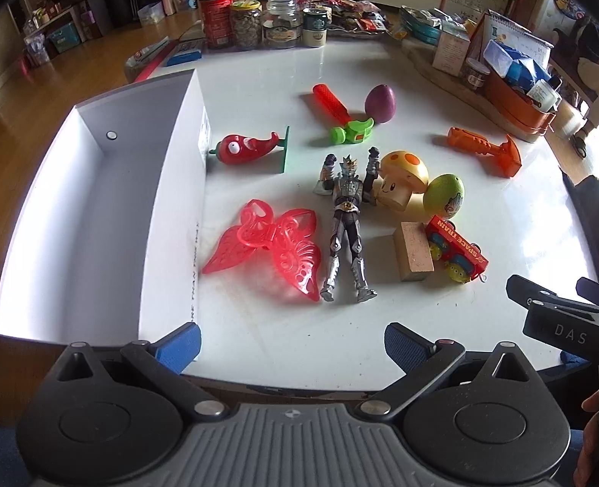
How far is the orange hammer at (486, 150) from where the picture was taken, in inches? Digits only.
15.1

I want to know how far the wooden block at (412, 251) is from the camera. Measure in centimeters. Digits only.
28.1

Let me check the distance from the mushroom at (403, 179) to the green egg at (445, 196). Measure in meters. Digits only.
0.053

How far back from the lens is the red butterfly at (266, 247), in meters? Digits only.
0.292

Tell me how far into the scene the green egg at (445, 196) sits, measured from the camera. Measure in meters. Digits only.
0.289

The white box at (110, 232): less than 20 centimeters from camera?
No

